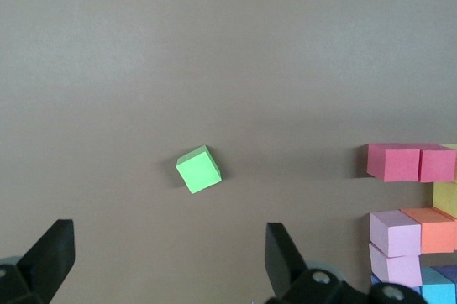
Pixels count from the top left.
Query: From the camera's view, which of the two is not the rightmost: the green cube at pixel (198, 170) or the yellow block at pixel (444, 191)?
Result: the green cube
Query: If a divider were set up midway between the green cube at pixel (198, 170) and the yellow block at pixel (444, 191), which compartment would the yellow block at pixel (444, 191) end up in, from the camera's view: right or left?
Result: right
